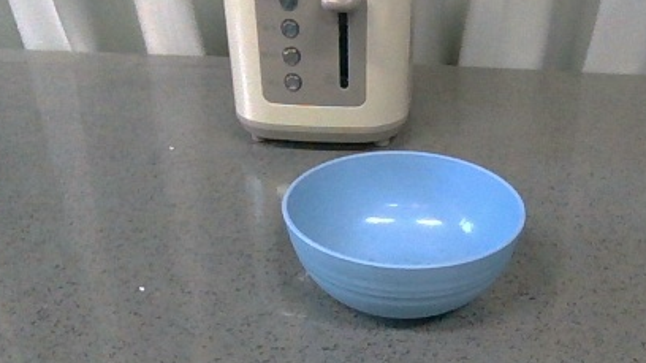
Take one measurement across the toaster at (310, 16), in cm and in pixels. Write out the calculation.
True size ≈ 14.5 cm
Edges: (226, 14), (411, 19)
Size in the image = √((411 − 226)² + (19 − 14)²) = 185 px
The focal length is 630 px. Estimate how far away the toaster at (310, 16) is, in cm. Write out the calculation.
Distance from the camera = focal length × true size / size in the image = 630 × 14.5 / 185 = 49.4 cm
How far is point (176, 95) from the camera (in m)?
0.676
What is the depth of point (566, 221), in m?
0.461
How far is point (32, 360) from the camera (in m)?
0.319
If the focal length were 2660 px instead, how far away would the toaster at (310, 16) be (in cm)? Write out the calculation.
Distance from the camera = focal length × true size / size in the image = 2660 × 14.5 / 185 = 208.5 cm
